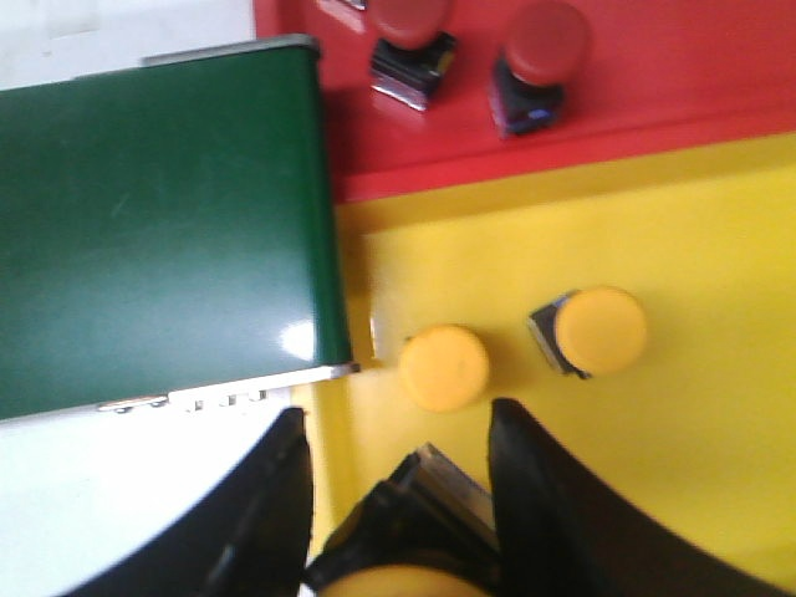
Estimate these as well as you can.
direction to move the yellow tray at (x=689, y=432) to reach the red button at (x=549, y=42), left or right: left
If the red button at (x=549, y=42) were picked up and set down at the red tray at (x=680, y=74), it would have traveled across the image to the right.
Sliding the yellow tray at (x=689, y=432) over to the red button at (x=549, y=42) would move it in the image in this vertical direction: up.
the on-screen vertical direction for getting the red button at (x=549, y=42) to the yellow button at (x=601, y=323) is down
